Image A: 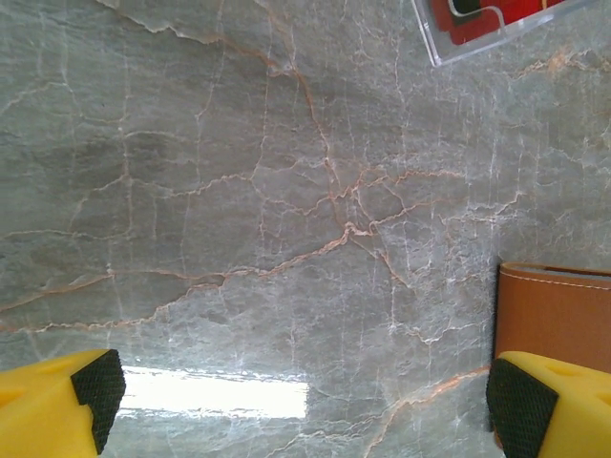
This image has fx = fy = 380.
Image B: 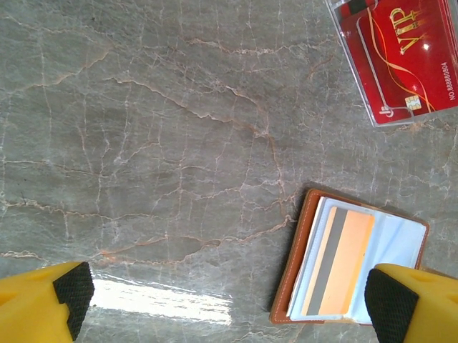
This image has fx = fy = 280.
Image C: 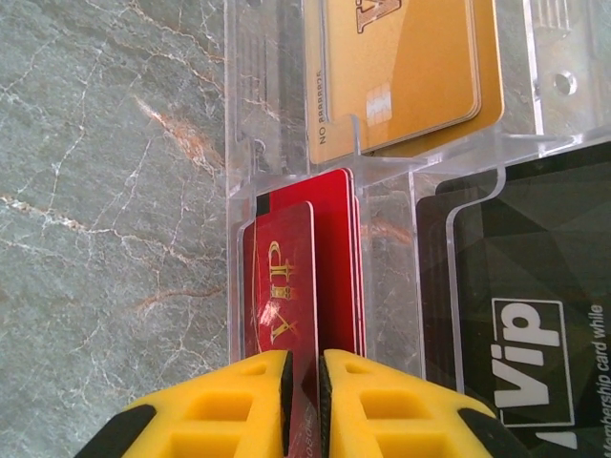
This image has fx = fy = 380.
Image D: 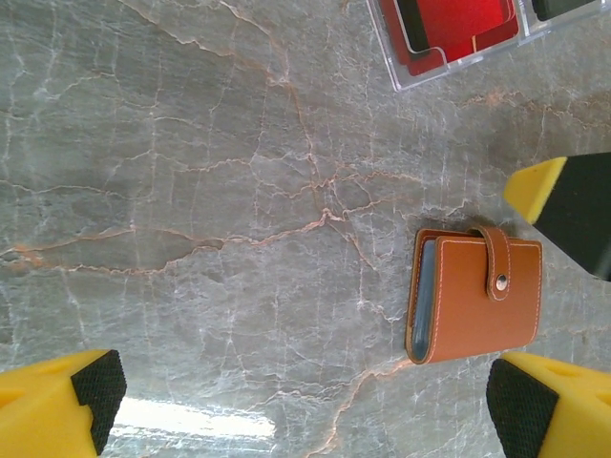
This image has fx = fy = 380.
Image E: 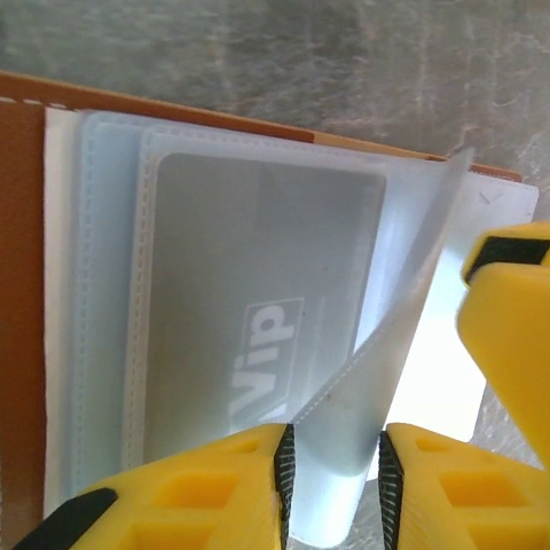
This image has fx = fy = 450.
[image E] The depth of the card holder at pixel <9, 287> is 0.067 meters.
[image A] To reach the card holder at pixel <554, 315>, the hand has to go right.
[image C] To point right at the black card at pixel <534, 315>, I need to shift 0.050 meters right and 0.020 meters up.
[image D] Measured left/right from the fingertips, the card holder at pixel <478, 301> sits 0.102 meters right.
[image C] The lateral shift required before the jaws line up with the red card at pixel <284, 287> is 0.006 meters left.
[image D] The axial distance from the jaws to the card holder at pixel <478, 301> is 0.113 meters.
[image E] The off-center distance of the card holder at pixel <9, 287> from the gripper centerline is 0.049 meters left.
